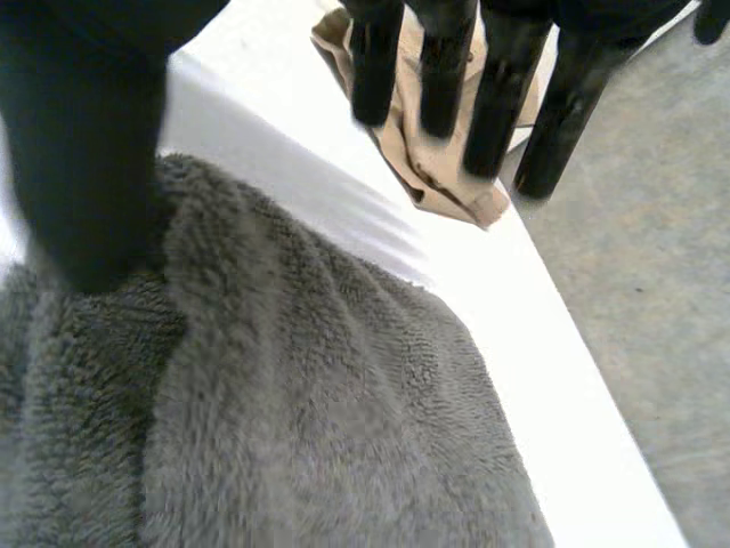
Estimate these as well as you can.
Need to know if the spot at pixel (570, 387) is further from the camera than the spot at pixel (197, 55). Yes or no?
yes

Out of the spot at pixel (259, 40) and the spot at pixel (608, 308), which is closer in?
the spot at pixel (259, 40)

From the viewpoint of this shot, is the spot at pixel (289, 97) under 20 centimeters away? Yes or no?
no

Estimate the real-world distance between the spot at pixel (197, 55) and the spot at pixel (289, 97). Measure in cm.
8.5 centimeters

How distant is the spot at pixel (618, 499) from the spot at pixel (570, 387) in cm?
11.4 centimeters

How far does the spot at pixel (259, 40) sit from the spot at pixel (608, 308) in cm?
57.8 centimeters

